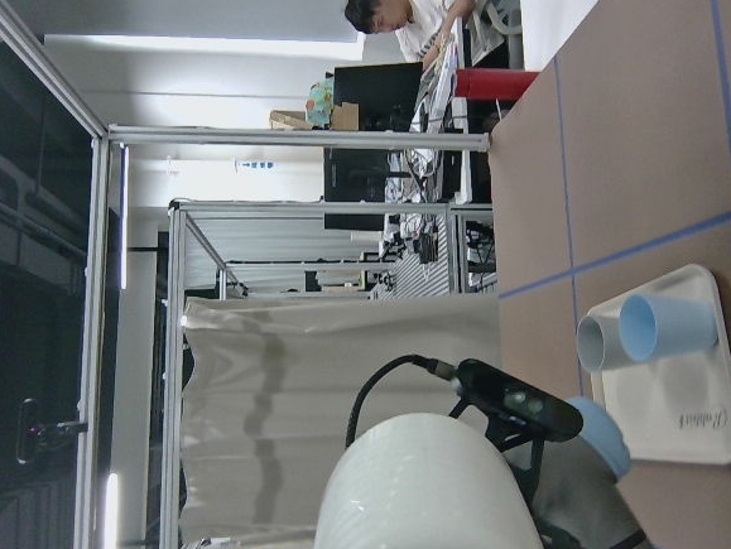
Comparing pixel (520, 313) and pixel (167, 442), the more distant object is pixel (167, 442).
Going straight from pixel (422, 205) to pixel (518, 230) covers 2.7 feet.
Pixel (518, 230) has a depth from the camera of 4.1 feet.
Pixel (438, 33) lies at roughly 7.9 feet from the camera.
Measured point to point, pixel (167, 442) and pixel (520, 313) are 3.9 feet apart.
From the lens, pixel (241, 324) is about 6.2 feet away.
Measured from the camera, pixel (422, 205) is 6.8 feet away.
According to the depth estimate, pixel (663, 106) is 2.4 feet from the camera.
